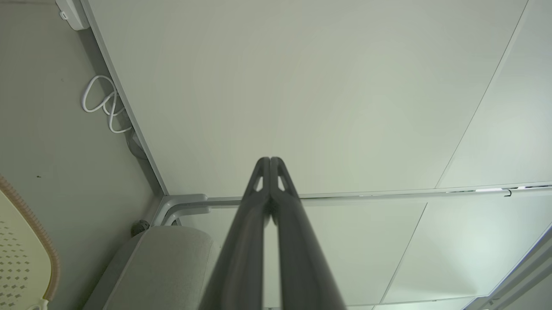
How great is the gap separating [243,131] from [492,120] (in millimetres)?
882

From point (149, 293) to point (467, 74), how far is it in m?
1.08

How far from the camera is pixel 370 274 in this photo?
1.26m

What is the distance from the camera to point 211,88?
0.65m

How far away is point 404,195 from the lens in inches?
35.75

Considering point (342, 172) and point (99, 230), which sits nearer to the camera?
point (99, 230)

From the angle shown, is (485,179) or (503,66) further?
(485,179)

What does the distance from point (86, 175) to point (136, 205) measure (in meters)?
0.25

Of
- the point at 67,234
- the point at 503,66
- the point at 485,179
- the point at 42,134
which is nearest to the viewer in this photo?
the point at 42,134

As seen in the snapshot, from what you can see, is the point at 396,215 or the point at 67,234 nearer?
the point at 67,234

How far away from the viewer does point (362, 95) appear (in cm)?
66.7

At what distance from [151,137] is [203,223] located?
1.635ft

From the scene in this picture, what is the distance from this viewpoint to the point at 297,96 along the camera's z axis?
66.7 centimetres

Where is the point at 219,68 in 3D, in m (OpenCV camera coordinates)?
(-0.164, -0.235, 0.616)

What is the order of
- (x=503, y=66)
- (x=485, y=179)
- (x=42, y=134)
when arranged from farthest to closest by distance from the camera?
1. (x=485, y=179)
2. (x=503, y=66)
3. (x=42, y=134)

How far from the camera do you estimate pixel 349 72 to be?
2.064ft

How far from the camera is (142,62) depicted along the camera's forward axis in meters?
0.60

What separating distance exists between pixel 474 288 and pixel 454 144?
1389 mm

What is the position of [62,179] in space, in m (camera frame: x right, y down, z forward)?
(-0.540, 0.079, 0.509)

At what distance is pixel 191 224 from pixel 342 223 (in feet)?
2.40

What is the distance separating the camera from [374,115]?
2.320ft

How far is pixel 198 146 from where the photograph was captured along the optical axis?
30.20 inches

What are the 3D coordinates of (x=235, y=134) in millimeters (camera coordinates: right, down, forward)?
(-142, -50, 741)
